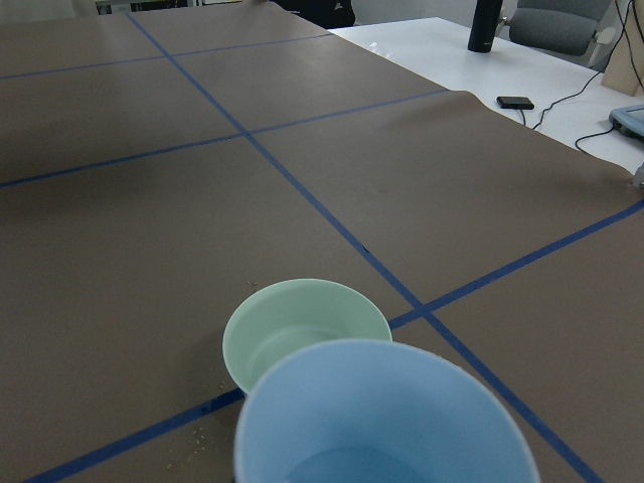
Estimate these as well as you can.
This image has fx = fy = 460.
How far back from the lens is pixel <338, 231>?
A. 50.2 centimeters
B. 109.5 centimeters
A. 50.2 centimeters
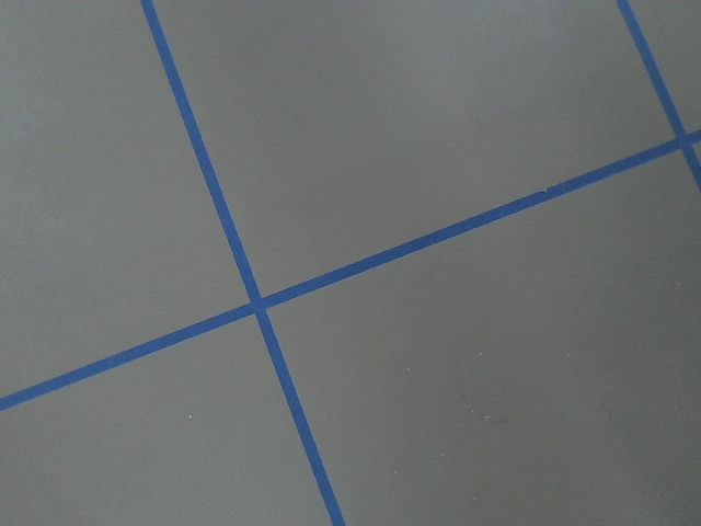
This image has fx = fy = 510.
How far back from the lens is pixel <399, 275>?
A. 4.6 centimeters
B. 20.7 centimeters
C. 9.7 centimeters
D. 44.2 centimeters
D. 44.2 centimeters
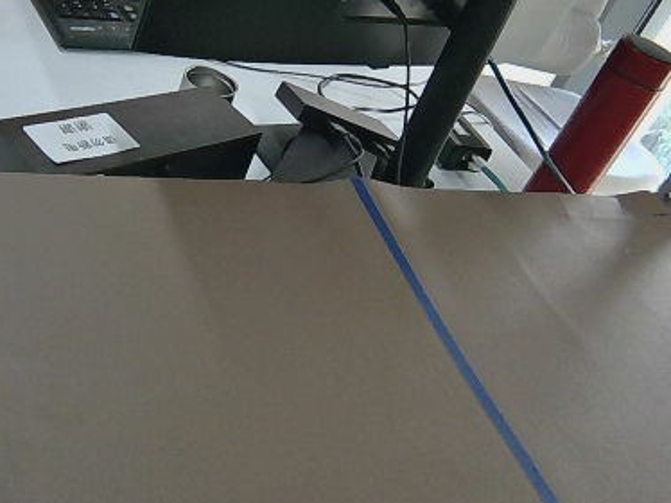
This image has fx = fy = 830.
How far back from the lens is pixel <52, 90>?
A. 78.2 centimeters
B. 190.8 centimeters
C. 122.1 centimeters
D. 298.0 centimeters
A. 78.2 centimeters
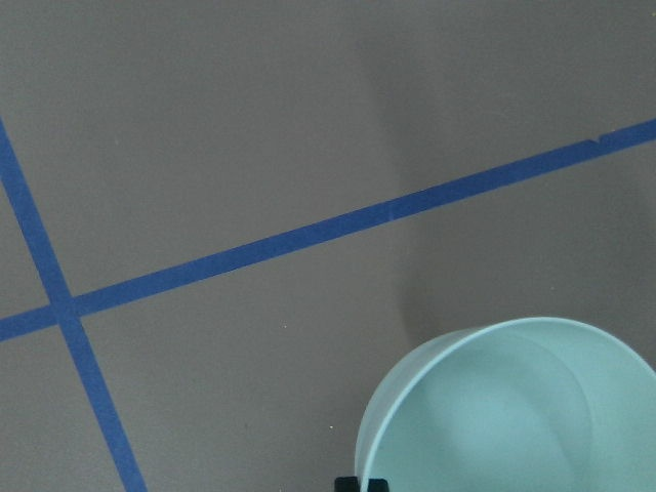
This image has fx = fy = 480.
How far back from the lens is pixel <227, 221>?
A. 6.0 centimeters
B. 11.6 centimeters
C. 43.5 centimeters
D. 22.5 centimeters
D. 22.5 centimeters
